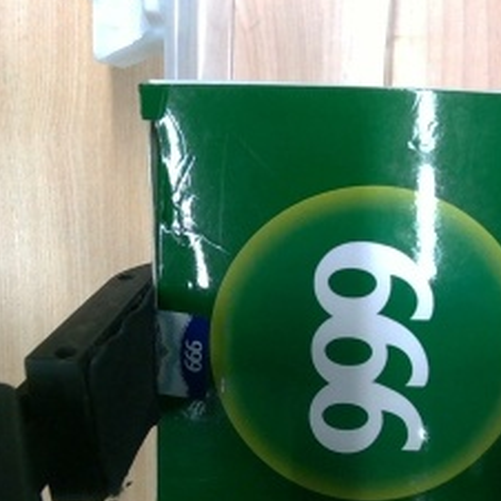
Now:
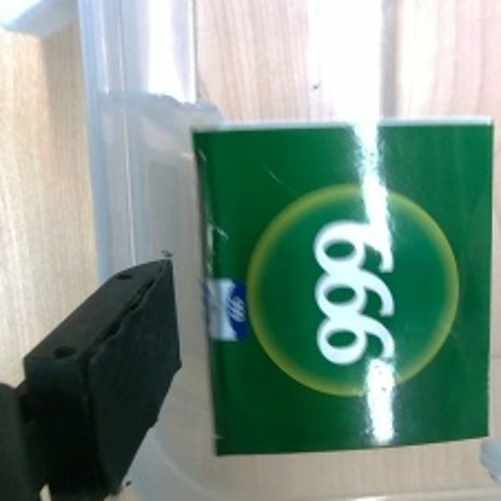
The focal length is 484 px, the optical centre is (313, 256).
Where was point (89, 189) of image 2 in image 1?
[139, 183]
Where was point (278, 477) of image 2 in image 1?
hidden
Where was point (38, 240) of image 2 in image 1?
[96, 222]
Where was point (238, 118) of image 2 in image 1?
hidden
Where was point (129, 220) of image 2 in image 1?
hidden
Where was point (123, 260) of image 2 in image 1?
hidden
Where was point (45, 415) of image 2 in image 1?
on the gripper
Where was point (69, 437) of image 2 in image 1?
on the gripper
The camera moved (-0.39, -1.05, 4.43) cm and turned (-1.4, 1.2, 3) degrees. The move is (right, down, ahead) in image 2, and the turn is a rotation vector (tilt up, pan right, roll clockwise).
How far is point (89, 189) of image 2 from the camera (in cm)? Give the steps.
Same point in image 1: (139, 183)
Lens distortion: small
With the camera's turn undone = (139, 183) rotated by (1.4, -1.2, -3) degrees = (123, 180)
Disparity in x = 123 - 89 = 34 px
Pixels from centre = 123 - 313 = -190 px
Depth = (focal length * move right - pixels from centre * move ahead) / disparity = (484 * (-0.39) - (-190) * 4.43) / 34 = (-188.76 - (-841.7)) / 34 = 652.94 / 34 = 19.2 cm
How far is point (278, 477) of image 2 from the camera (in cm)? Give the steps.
Same point in image 1: hidden, so can't triangulate
Depth by eye: about 21.1 cm
